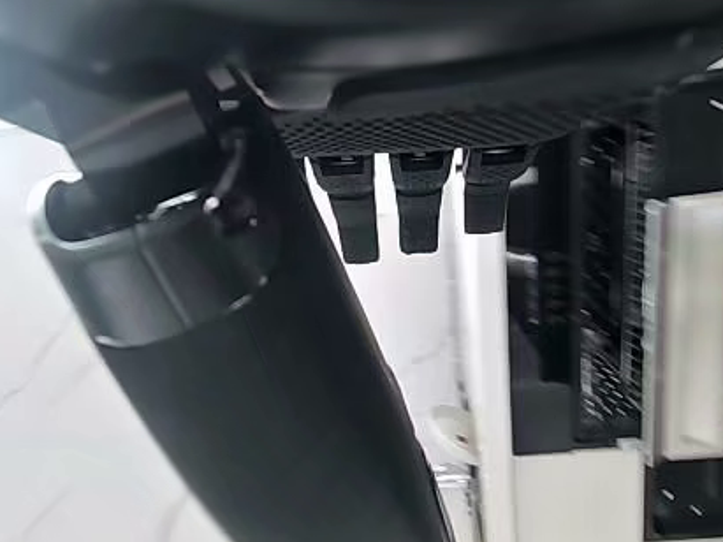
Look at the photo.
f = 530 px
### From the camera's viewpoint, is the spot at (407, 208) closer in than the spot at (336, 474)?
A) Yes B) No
B

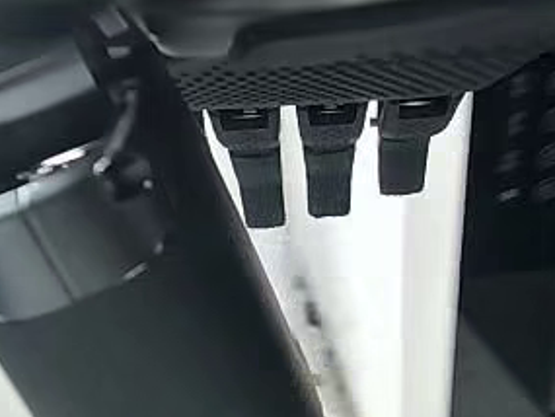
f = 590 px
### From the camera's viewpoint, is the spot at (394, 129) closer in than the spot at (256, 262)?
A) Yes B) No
B

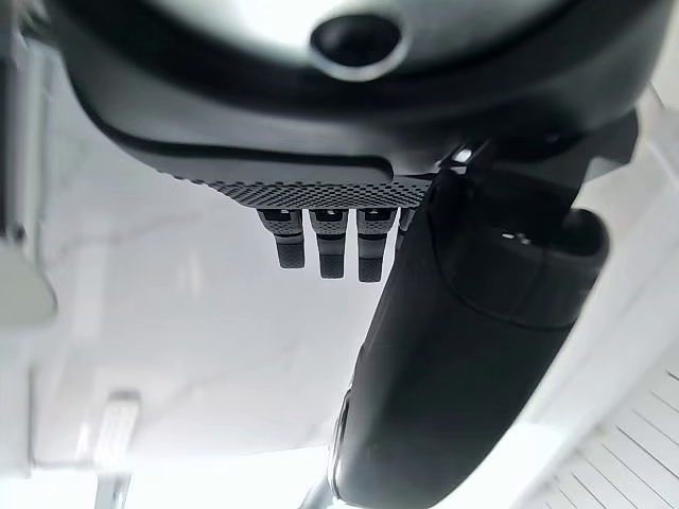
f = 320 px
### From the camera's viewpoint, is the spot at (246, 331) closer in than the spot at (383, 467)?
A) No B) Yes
A

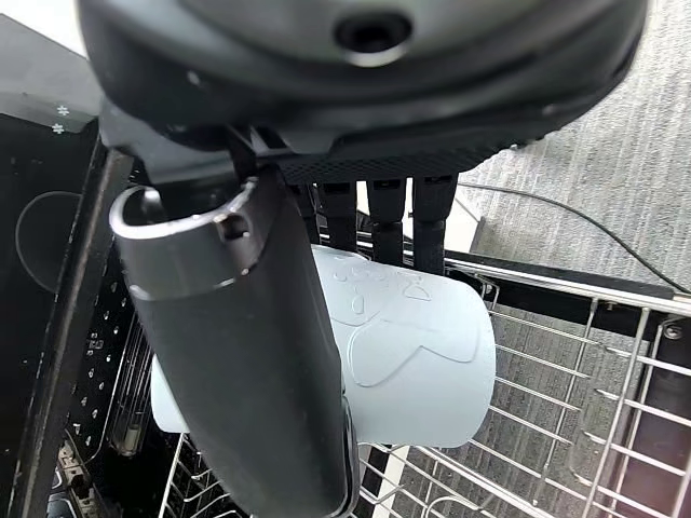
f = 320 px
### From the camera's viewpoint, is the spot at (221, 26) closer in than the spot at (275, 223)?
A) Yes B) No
A

